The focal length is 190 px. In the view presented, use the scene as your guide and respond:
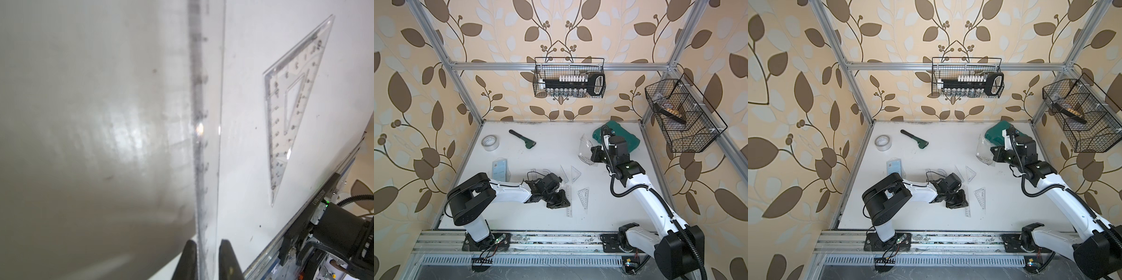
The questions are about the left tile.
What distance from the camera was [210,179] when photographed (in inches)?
3.53

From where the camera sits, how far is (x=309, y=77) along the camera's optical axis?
0.115 m

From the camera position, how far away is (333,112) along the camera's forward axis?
17.7 centimetres

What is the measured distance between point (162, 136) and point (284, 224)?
225 mm

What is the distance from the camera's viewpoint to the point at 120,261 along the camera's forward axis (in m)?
0.073

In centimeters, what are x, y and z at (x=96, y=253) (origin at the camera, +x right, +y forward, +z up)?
(-3.0, 6.6, -3.6)

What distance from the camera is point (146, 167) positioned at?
0.211 ft

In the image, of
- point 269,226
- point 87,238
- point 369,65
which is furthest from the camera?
point 369,65

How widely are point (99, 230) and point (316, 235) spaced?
319 mm

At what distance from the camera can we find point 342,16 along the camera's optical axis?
113mm

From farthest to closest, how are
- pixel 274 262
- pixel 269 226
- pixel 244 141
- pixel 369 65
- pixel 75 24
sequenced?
pixel 274 262 > pixel 369 65 > pixel 269 226 > pixel 244 141 > pixel 75 24

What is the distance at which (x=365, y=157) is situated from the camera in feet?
1.480

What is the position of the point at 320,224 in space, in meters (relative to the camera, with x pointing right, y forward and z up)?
(0.206, 0.259, -0.122)

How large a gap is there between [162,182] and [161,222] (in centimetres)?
1.9

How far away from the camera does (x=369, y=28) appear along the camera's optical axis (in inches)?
6.10

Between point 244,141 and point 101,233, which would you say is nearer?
point 101,233

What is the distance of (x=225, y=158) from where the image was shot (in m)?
0.090

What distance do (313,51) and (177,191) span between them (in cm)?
11.0

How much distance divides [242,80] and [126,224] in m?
0.069

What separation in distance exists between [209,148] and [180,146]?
1.7cm

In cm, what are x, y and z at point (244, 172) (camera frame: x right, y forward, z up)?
(3.5, 10.7, -1.9)

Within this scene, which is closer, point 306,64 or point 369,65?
point 306,64

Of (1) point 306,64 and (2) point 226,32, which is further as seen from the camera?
(1) point 306,64
